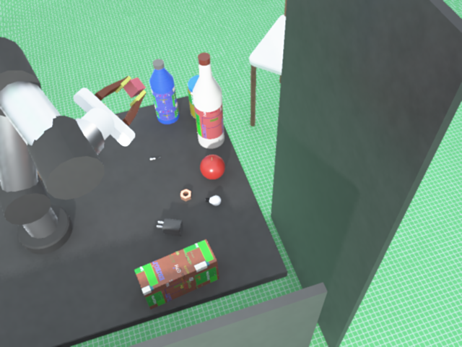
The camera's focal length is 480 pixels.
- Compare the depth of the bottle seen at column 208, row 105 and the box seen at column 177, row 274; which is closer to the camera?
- the box
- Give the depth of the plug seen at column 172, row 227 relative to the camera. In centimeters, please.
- 118 centimetres
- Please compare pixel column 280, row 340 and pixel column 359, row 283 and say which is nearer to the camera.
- pixel column 280, row 340
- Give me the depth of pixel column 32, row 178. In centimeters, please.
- 103 centimetres
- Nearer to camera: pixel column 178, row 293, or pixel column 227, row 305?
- pixel column 178, row 293
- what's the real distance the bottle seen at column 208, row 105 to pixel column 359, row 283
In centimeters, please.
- 68 centimetres
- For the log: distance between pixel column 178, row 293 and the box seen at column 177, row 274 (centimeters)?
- 7 centimetres
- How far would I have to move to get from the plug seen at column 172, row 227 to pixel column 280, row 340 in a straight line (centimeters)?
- 37 centimetres
